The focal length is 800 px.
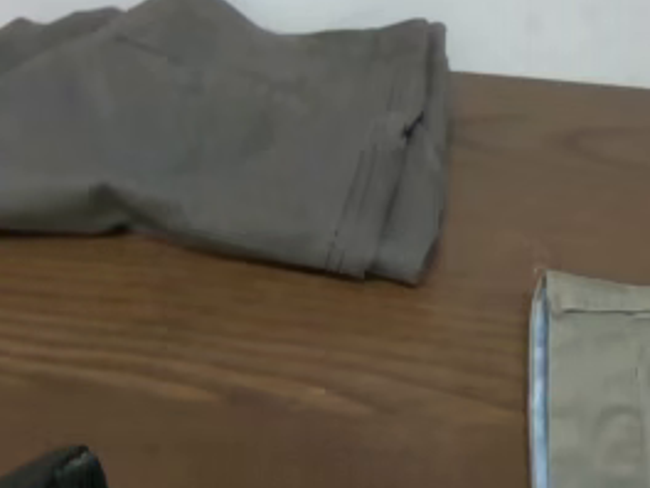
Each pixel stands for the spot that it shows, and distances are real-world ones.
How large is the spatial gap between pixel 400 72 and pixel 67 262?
218 mm

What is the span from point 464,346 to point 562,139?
0.21m

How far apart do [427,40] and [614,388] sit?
0.960 ft

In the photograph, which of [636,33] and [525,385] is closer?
[525,385]

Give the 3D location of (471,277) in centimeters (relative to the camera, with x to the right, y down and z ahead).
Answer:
(7.3, 1.6, 39.2)

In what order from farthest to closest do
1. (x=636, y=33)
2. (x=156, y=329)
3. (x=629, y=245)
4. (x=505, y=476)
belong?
(x=636, y=33)
(x=629, y=245)
(x=156, y=329)
(x=505, y=476)

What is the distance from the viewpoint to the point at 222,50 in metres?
0.50

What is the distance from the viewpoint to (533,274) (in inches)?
15.44

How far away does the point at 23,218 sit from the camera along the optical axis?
0.41 metres

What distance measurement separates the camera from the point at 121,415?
0.33 meters

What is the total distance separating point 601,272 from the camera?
1.283ft

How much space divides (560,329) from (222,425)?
15.1cm

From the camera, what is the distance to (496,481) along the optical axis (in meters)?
0.29

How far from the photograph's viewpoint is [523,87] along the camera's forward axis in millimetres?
569

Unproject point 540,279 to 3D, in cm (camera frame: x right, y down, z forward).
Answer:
(10.7, 1.8, 38.8)

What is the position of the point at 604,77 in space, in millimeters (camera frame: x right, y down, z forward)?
(207, -124, 565)

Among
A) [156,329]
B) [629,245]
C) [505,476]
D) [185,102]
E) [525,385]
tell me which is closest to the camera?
[505,476]

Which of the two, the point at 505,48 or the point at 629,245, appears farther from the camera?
the point at 505,48

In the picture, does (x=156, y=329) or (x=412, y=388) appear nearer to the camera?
(x=412, y=388)

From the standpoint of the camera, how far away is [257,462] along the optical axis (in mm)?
310

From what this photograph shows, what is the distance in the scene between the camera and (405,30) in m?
0.55

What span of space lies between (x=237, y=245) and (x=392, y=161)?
0.09m

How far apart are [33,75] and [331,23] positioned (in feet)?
0.70
